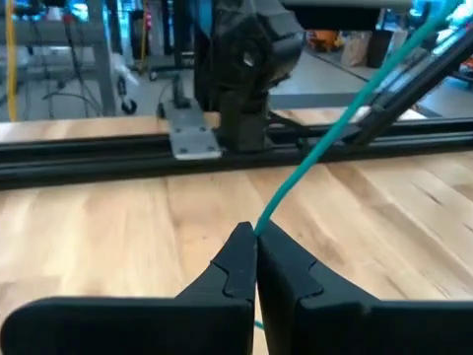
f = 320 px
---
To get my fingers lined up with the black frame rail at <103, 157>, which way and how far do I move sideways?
151 millimeters to the left.
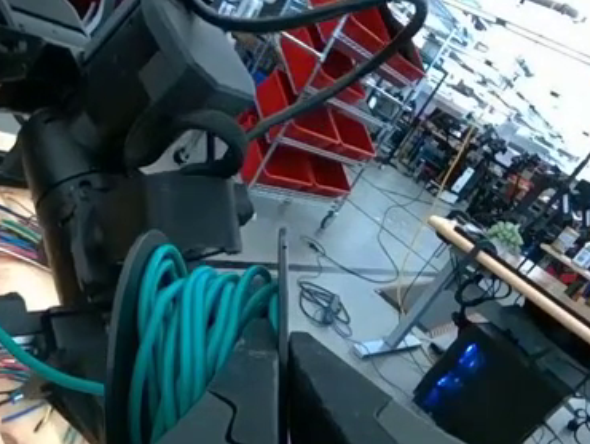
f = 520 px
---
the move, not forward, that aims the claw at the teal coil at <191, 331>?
20 millimeters to the left, then 2 millimeters up.
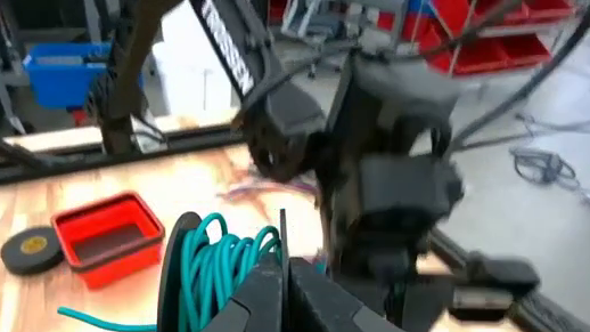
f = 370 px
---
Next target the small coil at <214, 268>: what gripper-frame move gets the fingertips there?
21 millimeters to the left, then 2 millimeters up, then 3 millimeters back.
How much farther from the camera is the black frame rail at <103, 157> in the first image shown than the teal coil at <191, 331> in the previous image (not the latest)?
257 millimeters.
